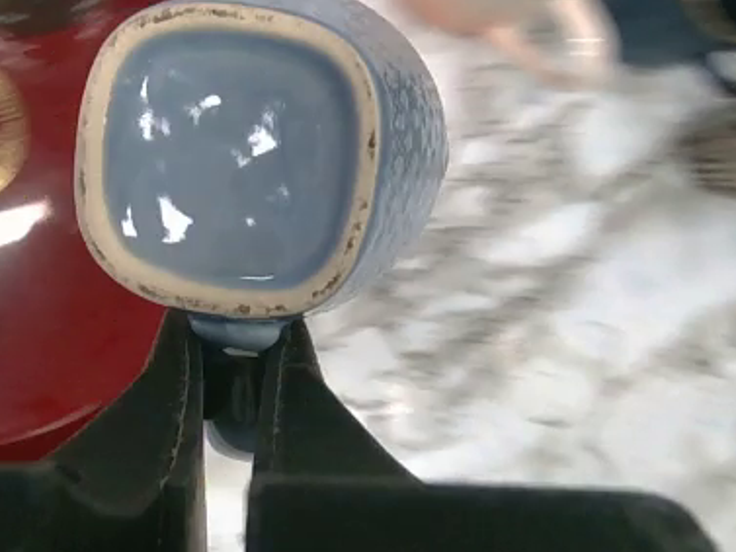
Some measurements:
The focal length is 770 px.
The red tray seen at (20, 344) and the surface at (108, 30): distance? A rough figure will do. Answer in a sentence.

Going straight from the red tray seen at (20, 344) to the surface at (108, 30) covers 0.15 m.

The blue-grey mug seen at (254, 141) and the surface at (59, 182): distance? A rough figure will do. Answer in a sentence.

Going straight from the blue-grey mug seen at (254, 141) to the surface at (59, 182) covers 0.25 m.

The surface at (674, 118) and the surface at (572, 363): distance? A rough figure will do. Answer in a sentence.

Going straight from the surface at (674, 118) to the surface at (572, 363) covers 0.15 m.

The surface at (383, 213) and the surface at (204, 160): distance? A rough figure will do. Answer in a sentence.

Going straight from the surface at (383, 213) to the surface at (204, 160) covers 0.03 m.

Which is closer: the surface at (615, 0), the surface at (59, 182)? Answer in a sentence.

Of the surface at (59, 182) and the surface at (615, 0), the one nearer the lens is the surface at (59, 182).

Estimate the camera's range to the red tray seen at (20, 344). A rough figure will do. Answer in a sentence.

Relative to the camera, the red tray seen at (20, 344) sits at a depth of 0.32 m.

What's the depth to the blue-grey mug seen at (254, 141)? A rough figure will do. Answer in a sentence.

The blue-grey mug seen at (254, 141) appears at a camera distance of 0.10 m.

